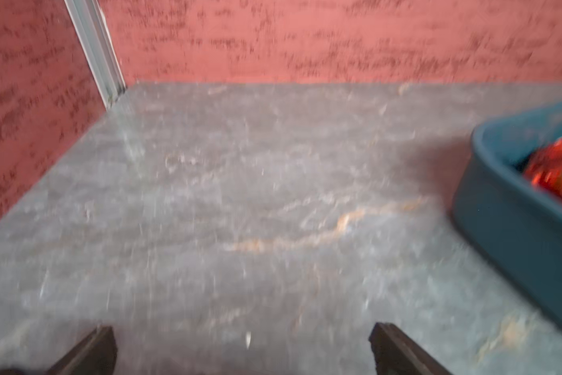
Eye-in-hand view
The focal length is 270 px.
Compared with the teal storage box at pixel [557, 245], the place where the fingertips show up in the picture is lower.
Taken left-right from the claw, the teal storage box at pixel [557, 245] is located 16.6 centimeters to the right.
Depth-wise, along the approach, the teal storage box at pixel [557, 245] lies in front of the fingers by 5.1 centimeters.
